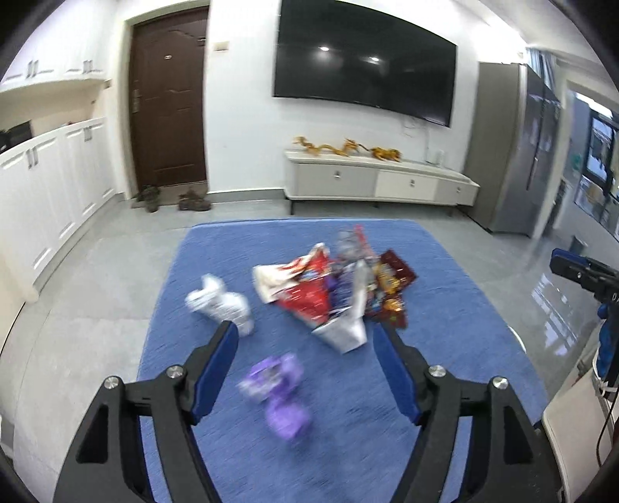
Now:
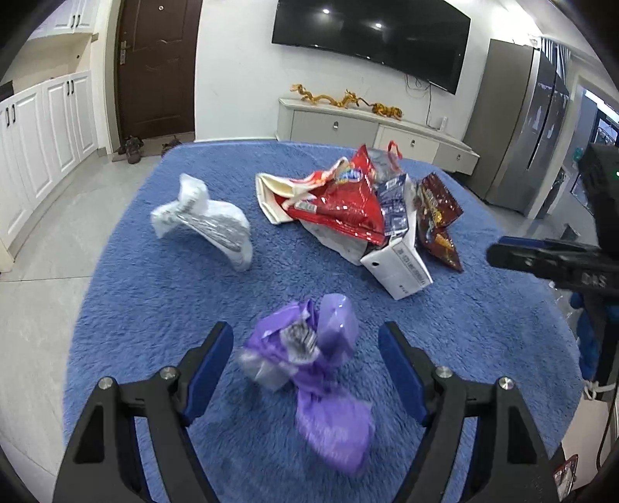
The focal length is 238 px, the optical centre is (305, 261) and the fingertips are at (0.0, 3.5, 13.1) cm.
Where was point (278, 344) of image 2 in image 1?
[261, 377]
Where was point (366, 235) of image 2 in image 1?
[318, 316]
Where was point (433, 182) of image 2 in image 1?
[388, 257]
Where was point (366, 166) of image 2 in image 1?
[325, 264]
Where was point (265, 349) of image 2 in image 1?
[254, 379]
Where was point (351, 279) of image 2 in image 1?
[312, 341]
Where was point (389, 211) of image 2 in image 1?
[342, 293]
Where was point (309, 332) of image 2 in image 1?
[275, 375]
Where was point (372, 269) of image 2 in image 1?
[320, 337]
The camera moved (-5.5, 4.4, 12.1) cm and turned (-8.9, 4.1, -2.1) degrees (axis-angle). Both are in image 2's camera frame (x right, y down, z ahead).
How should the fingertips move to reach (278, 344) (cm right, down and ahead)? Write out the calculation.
In image 1: (261, 377)
Lens distortion: too large to triangulate
Depth ≈ 11.5 cm
Right of the camera ≈ -1.4 cm
Down from the camera ≈ 4.3 cm
From the fingertips = (right, down, depth) - fingertips = (-1.4, 4.3, 11.5) - (0.0, 3.5, 13.1) = (-1.4, 0.8, -1.6) cm
If I closed now, would that point be between the fingertips? yes
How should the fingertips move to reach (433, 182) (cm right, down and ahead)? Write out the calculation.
In image 1: (388, 257)
Lens distortion: too large to triangulate
Depth ≈ 26.7 cm
Right of the camera ≈ 16.7 cm
Down from the camera ≈ -10.3 cm
From the fingertips = (right, down, depth) - fingertips = (16.7, -10.3, 26.7) - (0.0, 3.5, 13.1) = (16.7, -13.8, 13.6) cm
If I closed now, would that point be between the fingertips? no
